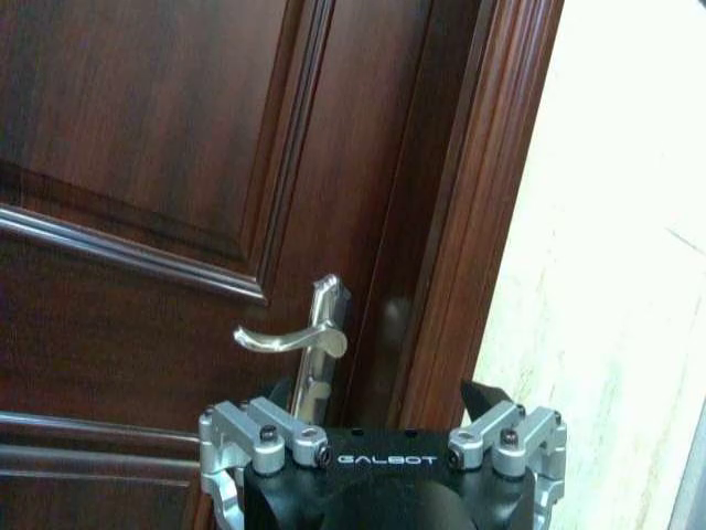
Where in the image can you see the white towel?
There isn't a white towel in this view.

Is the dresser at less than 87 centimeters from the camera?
I'd need a view that shows the dresser, and this one doesn't.

